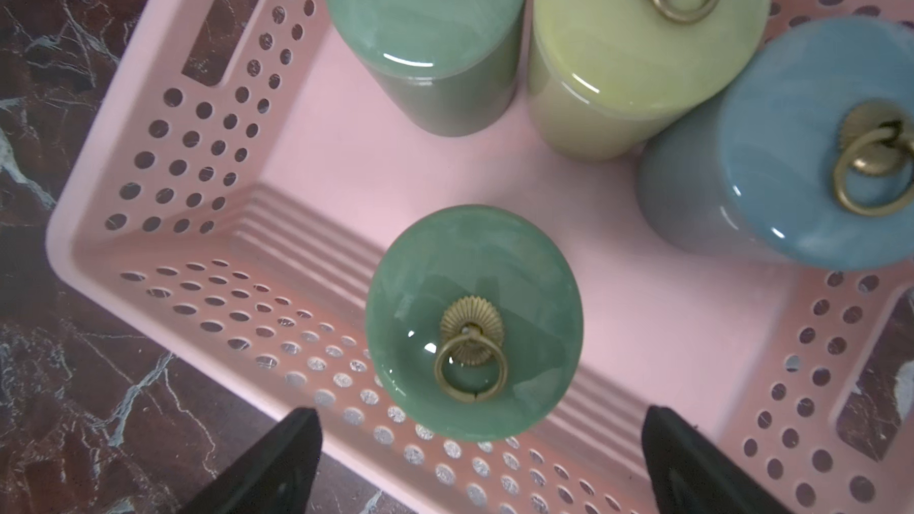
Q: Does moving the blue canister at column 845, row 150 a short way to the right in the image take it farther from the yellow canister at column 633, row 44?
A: yes
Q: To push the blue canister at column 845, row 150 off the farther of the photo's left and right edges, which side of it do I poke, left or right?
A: right
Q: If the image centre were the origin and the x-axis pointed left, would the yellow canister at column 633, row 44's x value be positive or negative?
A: negative
